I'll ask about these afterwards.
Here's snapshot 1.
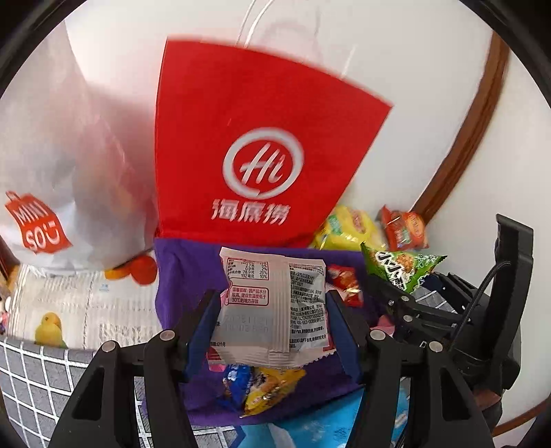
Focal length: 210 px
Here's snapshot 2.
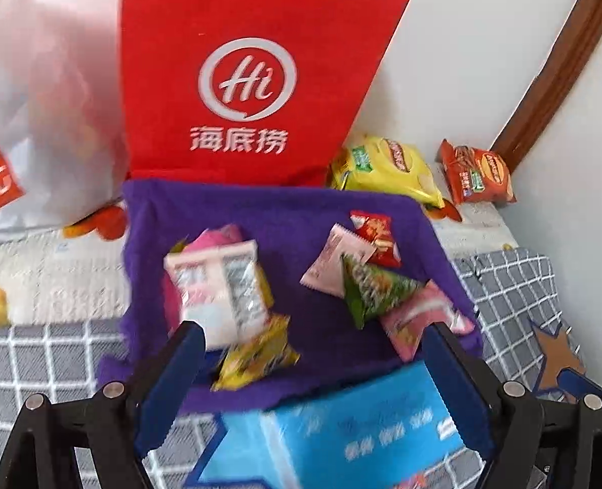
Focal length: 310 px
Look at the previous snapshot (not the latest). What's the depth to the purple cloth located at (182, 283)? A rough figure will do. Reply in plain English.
The image puts the purple cloth located at (182, 283) at a depth of 23 cm.
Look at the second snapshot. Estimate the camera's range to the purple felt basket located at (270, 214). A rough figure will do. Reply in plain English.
The scene depth at the purple felt basket located at (270, 214) is 34 cm.
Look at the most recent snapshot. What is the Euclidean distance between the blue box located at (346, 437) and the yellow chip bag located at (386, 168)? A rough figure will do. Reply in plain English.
Straight-line distance, the blue box located at (346, 437) to the yellow chip bag located at (386, 168): 34 cm.
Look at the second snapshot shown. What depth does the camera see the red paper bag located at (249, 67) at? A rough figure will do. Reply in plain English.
The image puts the red paper bag located at (249, 67) at a depth of 23 cm.
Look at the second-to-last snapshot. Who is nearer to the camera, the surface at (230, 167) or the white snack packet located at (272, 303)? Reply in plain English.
Looking at the surface at (230, 167) and the white snack packet located at (272, 303), what sits nearer the lens is the white snack packet located at (272, 303).
